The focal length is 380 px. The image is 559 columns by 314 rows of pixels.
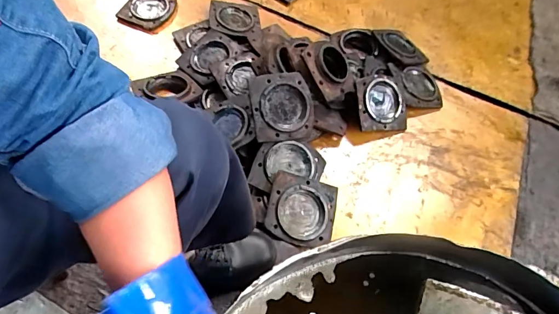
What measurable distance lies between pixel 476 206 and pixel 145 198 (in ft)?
3.199

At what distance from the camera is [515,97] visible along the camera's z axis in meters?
1.293

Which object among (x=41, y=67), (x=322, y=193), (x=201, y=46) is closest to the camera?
(x=41, y=67)

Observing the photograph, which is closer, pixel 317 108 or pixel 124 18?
pixel 317 108

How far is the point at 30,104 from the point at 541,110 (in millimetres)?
1415

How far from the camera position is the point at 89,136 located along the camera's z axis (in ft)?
0.883

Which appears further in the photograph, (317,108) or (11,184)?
(317,108)

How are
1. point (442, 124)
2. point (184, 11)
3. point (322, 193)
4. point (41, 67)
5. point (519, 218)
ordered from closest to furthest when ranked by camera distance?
point (41, 67) < point (322, 193) < point (519, 218) < point (442, 124) < point (184, 11)

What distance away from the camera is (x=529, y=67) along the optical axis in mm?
1413

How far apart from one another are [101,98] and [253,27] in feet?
4.484

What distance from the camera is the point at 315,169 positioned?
3.159 ft

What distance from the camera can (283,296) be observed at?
1.545 ft

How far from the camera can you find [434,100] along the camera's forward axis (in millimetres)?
1238

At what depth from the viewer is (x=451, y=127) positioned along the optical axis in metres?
1.183

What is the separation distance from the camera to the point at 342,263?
1.666 ft

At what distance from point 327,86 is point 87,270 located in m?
0.735

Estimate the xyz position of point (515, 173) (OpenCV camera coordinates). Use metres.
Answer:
(0.668, 0.046, 1.102)

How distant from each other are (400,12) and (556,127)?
2.496 feet

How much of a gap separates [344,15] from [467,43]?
58.2cm

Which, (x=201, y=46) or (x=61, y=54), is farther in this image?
(x=201, y=46)

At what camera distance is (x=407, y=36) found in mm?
1447

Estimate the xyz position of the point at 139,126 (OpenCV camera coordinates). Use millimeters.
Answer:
(-112, -24, 296)

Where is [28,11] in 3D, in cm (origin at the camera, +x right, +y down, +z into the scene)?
(-16.1, -9.3, 23.4)
